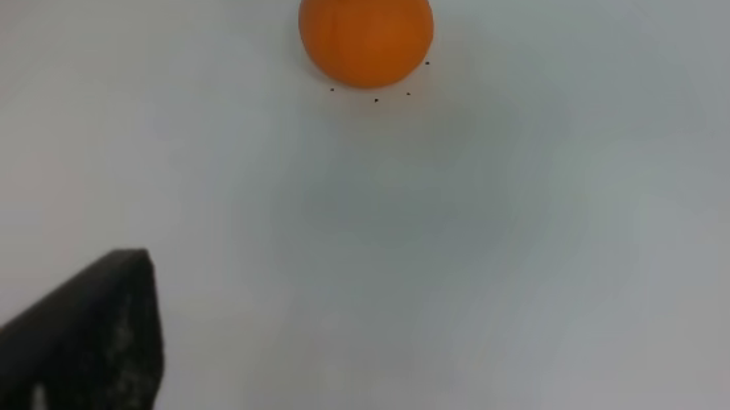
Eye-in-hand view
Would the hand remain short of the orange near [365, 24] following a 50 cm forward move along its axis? No.
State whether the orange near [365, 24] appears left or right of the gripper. The orange near [365, 24]? left.
